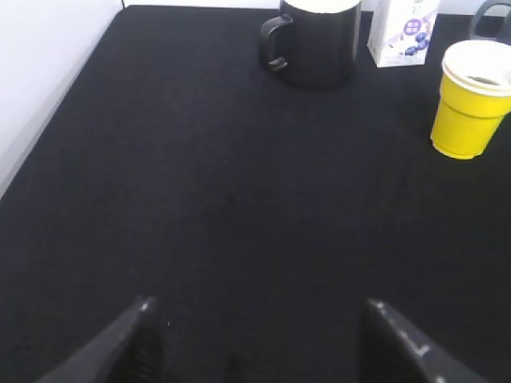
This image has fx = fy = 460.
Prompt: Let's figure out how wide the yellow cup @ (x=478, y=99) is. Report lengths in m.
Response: 0.064 m, roughly.

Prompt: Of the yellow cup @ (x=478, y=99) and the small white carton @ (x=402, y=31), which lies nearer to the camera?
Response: It looks like the yellow cup is nearer.

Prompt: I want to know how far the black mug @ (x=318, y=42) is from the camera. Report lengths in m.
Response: Estimated at 0.468 m.

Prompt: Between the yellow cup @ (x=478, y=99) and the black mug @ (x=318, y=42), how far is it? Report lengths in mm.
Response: Close to 169 mm.

